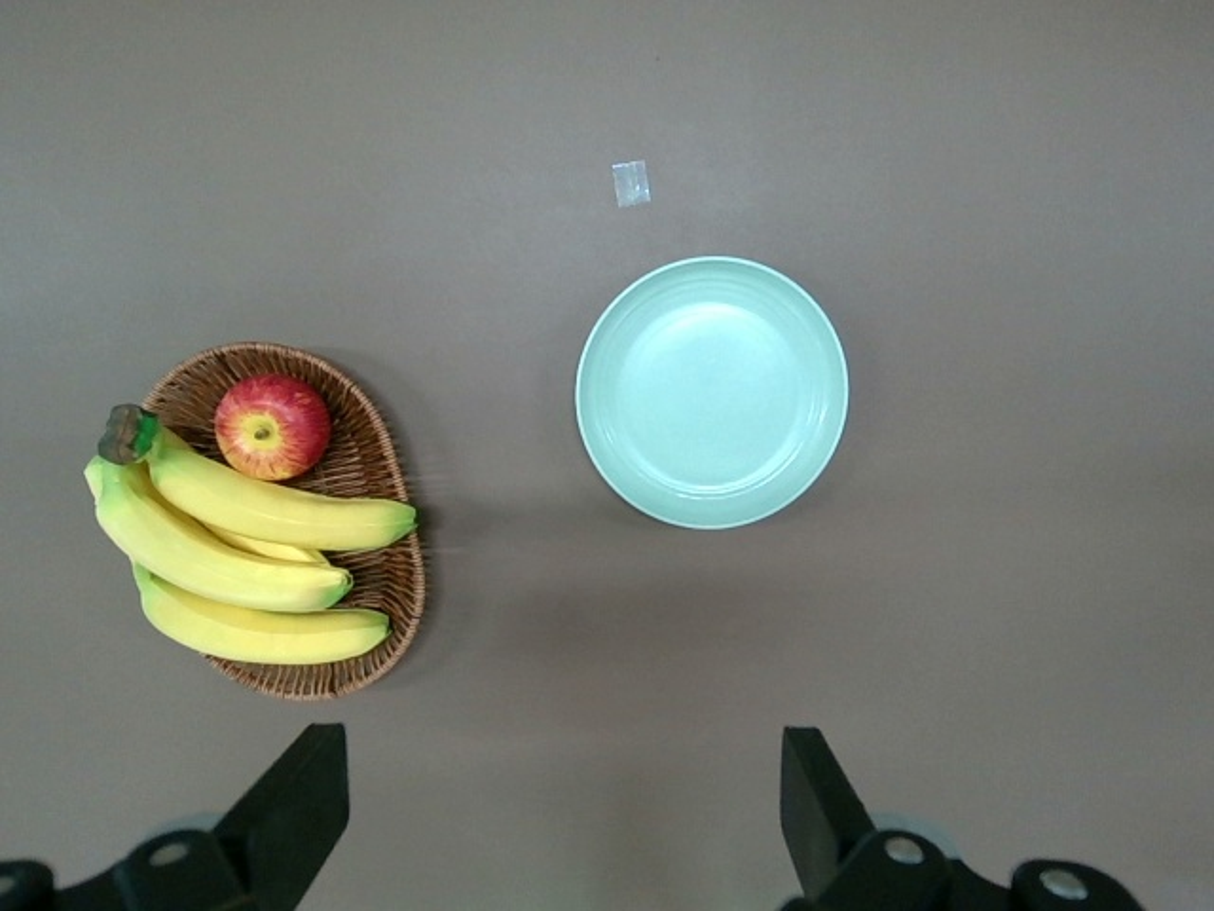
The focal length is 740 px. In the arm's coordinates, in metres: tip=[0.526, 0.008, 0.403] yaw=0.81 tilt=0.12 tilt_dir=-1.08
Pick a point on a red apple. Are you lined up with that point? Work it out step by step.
Red apple: pixel (272, 418)
Spot straight below the gripper: (618, 441)
Offset right in the picture ~ -0.234 m
Offset up in the picture ~ 0.030 m
Picture right, in the arm's axes = (cos(yaw), sin(yaw)) = (cos(0.81), sin(0.81)) = (0.689, 0.724)
Picture up, in the arm's axes = (-sin(yaw), cos(yaw)) = (-0.724, 0.689)
Move = offset right * picture right + offset up * picture up = -0.234 * (0.689, 0.724) + 0.030 * (-0.724, 0.689) = (-0.183, -0.149) m
Goal = tip + move = (0.526, 0.008) + (-0.183, -0.149) = (0.343, -0.141) m
Distance to move = sqrt((-0.183)**2 + (-0.149)**2) = 0.236 m
Lined up (within 0.02 m)? 0.236 >= 0.02, so no
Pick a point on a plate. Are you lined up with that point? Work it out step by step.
Plate: pixel (710, 397)
Spot straight below the gripper: (618, 441)
Offset right in the picture ~ 0.069 m
Offset up in the picture ~ 0.030 m
Picture right, in the arm's axes = (cos(yaw), sin(yaw)) = (cos(0.81), sin(0.81)) = (0.689, 0.724)
Picture up, in the arm's axes = (-sin(yaw), cos(yaw)) = (-0.724, 0.689)
Move = offset right * picture right + offset up * picture up = 0.069 * (0.689, 0.724) + 0.030 * (-0.724, 0.689) = (0.026, 0.071) m
Goal = tip + move = (0.526, 0.008) + (0.026, 0.071) = (0.552, 0.079) m
Distance to move = sqrt(0.026**2 + 0.071**2) = 0.076 m
Lined up (within 0.02 m)? 0.076 >= 0.02, so no
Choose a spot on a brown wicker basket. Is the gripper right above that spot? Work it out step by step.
Brown wicker basket: pixel (361, 465)
Spot straight below the gripper: (618, 441)
Offset right in the picture ~ -0.198 m
Offset up in the picture ~ -0.016 m
Picture right, in the arm's axes = (cos(yaw), sin(yaw)) = (cos(0.81), sin(0.81)) = (0.689, 0.724)
Picture up, in the arm's axes = (-sin(yaw), cos(yaw)) = (-0.724, 0.689)
Move = offset right * picture right + offset up * picture up = -0.198 * (0.689, 0.724) + (-0.016) * (-0.724, 0.689) = (-0.125, -0.154) m
Goal = tip + move = (0.526, 0.008) + (-0.125, -0.154) = (0.401, -0.146) m
Distance to move = sqrt((-0.125)**2 + (-0.154)**2) = 0.198 m
Lined up (within 0.02 m)? 0.198 >= 0.02, so no
